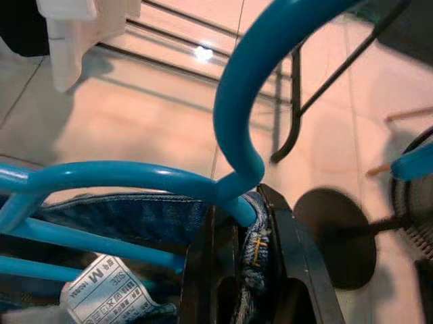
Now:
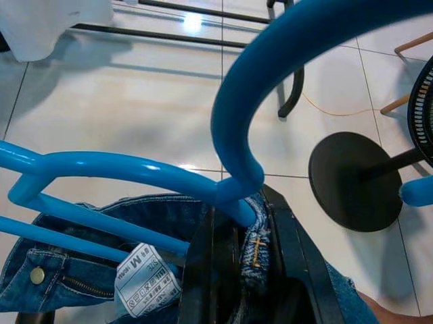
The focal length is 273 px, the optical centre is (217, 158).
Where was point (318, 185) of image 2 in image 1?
hidden
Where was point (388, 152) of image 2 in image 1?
[367, 214]
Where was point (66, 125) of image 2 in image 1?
[63, 134]
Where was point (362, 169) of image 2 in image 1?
[341, 226]
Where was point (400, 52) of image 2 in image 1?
[390, 123]
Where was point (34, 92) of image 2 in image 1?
[38, 96]
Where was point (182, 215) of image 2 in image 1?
moved
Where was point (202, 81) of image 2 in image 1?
[203, 115]
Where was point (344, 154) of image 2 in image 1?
[326, 210]
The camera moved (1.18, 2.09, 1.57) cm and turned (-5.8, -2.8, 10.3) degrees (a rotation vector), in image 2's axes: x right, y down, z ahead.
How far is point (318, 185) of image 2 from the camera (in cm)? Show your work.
Match in image 1: hidden, so can't triangulate
Depth ≈ 77.6 cm
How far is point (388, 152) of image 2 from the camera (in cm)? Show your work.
Match in image 1: (367, 214)
Lens distortion: small
Without the rotation = (367, 214) rotated by (5.8, 2.8, -10.3) degrees = (388, 158)
Shift in y = 158 - 152 = 6 px, too small to triangulate
Depth ≈ 88.6 cm
